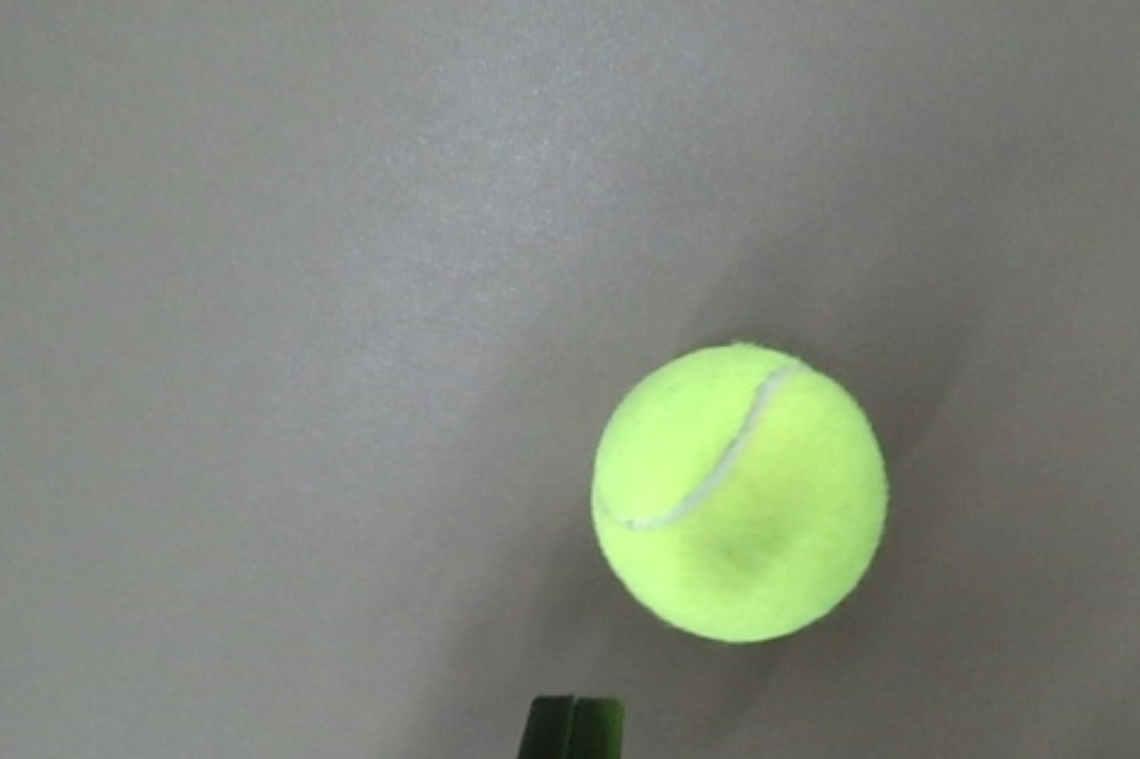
Question: Looking at the picture, what's the actual width of the tennis ball in centimetres?
Answer: Probably around 6.3 cm.

